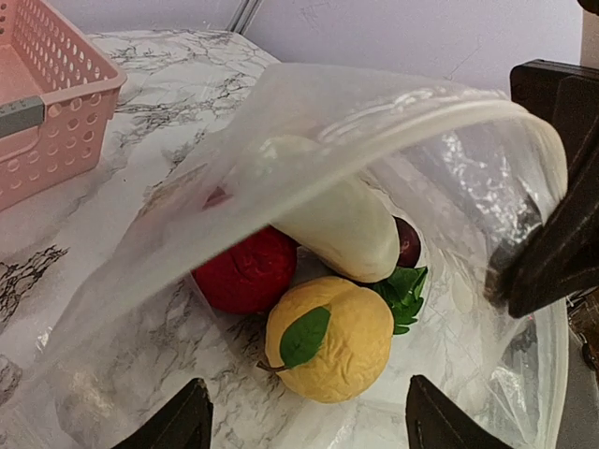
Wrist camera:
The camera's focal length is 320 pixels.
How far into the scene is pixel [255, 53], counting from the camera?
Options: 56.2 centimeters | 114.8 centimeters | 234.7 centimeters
56.2 centimeters

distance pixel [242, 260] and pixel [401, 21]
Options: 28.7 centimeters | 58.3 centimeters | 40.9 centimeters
58.3 centimeters

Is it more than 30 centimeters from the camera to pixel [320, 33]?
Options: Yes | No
Yes

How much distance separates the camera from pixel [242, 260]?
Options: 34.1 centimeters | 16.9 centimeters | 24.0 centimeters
16.9 centimeters

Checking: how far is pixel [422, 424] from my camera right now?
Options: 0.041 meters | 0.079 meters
0.079 meters

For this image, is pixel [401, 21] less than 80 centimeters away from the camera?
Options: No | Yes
Yes

